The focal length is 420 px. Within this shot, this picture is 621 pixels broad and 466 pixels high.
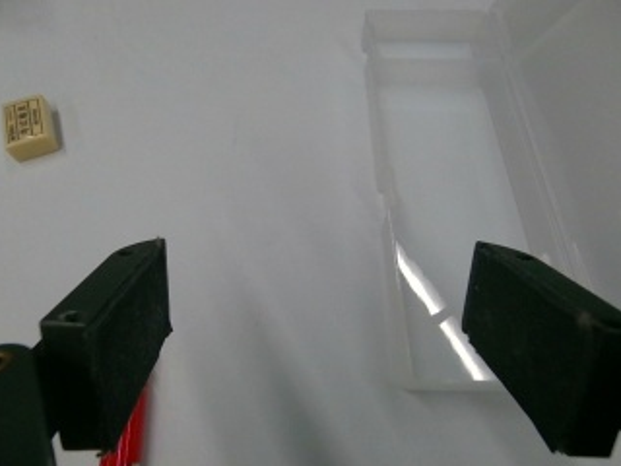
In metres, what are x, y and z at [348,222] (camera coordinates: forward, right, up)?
(0.206, 0.018, 0.005)

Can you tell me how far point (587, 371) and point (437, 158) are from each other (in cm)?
17.1

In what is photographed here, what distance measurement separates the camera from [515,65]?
0.875 feet

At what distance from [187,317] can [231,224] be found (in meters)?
0.049

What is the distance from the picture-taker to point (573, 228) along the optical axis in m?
0.212

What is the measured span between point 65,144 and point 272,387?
17.1cm

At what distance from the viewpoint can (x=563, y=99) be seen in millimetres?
254

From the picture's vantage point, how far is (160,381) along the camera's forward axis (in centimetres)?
16.5

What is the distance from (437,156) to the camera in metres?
0.229

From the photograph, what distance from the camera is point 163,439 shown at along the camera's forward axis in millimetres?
156

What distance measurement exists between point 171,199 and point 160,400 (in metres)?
0.095

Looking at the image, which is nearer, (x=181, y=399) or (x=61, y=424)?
(x=61, y=424)

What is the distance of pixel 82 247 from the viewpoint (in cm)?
19.1

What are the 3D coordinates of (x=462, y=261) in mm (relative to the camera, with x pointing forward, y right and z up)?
(200, 69, -13)

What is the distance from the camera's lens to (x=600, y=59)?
27.3cm

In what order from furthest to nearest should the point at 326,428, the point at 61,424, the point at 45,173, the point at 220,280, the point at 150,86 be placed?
the point at 150,86 > the point at 45,173 > the point at 220,280 > the point at 326,428 > the point at 61,424

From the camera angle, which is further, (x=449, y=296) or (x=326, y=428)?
(x=449, y=296)

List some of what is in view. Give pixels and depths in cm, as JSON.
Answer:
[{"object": "tray", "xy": [447, 195], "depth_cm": 21.7}]
